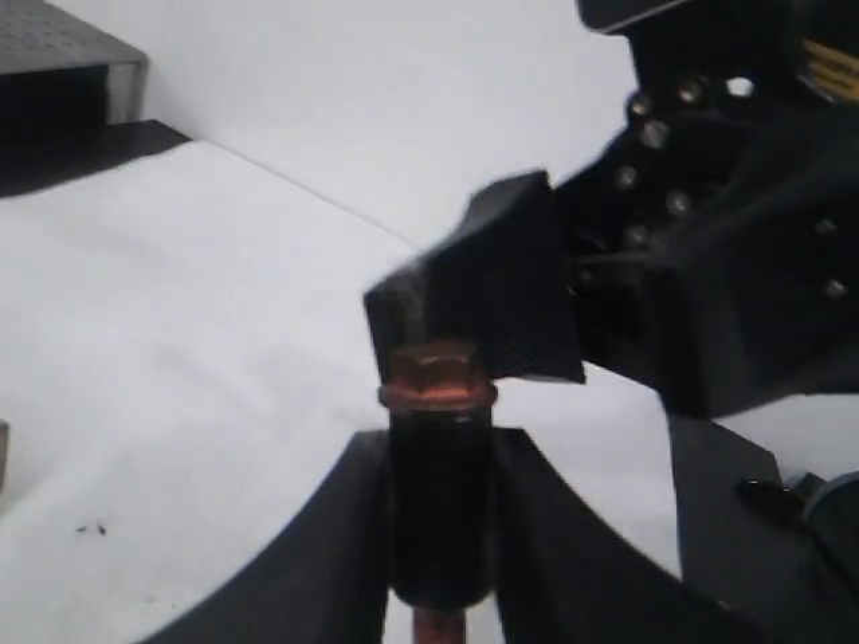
Operator: depth of the copper bolt at 436,376
No need to be exact. Don't use digits.
Robot: Eleven centimetres.
Operator: width check, the copper bolt at 436,376 vs 3 centimetres: is it wider
Robot: Nope.
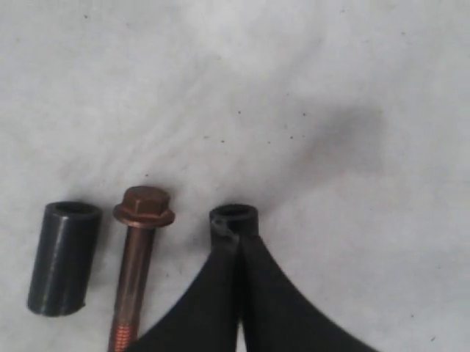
Operator: depth of the short black metal sleeve
No need to be exact. Don't use digits.
Robot: Twelve centimetres.
